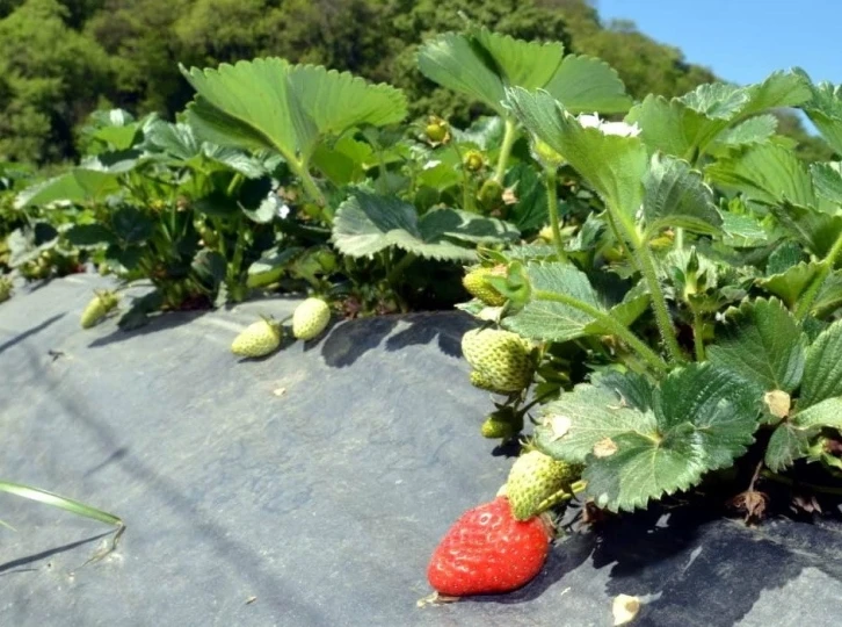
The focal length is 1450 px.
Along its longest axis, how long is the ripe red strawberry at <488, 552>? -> roughly 1.7 inches
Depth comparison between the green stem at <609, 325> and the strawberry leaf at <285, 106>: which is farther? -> the strawberry leaf
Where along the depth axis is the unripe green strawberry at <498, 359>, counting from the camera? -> roughly 20.5 inches
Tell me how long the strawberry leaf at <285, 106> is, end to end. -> roughly 4.2 inches
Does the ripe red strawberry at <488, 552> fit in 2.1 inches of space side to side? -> yes
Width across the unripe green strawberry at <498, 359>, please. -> roughly 0.9 inches
